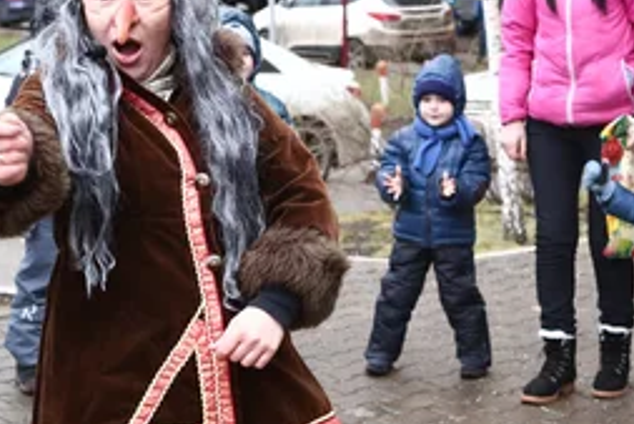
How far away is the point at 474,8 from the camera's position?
3041 centimetres

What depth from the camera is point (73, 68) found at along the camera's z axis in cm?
371

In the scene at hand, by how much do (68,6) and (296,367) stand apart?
938 millimetres

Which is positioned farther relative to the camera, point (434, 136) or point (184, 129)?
point (434, 136)

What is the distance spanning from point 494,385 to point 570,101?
1321mm

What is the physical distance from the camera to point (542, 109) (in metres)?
7.06

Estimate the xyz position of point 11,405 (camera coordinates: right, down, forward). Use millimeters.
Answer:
(-1261, 798, 7281)

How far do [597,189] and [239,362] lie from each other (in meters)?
3.40

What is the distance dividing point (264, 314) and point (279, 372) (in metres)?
0.21

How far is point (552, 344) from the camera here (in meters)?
7.21

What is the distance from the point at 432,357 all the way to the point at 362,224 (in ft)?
13.5

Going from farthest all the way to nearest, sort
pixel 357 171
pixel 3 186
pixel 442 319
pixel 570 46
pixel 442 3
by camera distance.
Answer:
pixel 442 3 → pixel 357 171 → pixel 442 319 → pixel 570 46 → pixel 3 186

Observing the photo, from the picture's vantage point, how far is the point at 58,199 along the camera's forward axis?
3562 millimetres

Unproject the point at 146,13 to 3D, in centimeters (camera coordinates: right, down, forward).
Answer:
(-36, -42, 376)

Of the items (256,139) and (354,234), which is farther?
(354,234)

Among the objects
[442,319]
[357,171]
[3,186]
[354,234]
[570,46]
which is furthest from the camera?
[357,171]

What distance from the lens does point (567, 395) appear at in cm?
726

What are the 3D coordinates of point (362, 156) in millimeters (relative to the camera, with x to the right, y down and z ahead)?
(402, -489, 15536)

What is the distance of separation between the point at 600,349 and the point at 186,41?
405cm

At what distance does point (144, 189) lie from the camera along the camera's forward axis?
12.3 feet

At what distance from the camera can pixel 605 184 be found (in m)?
6.79

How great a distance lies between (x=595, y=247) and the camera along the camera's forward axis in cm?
716

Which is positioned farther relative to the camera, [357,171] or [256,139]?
[357,171]
